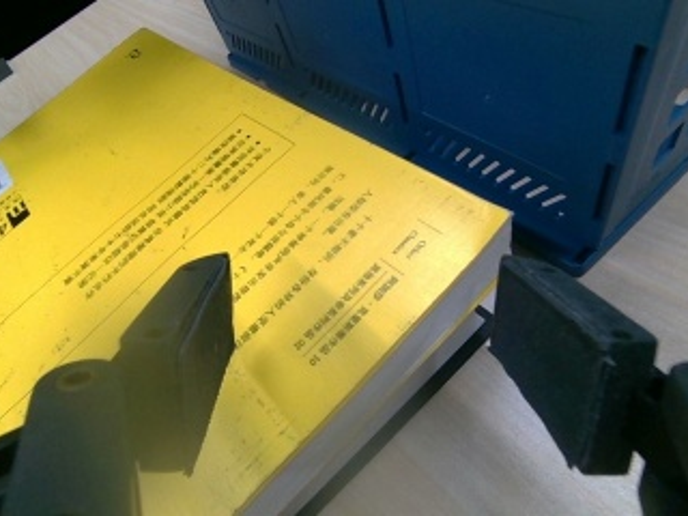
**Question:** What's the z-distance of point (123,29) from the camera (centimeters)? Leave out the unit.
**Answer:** 39.2

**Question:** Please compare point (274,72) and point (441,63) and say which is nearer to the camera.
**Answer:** point (441,63)

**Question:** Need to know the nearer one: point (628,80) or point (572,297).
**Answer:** point (572,297)

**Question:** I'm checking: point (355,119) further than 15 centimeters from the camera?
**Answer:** Yes

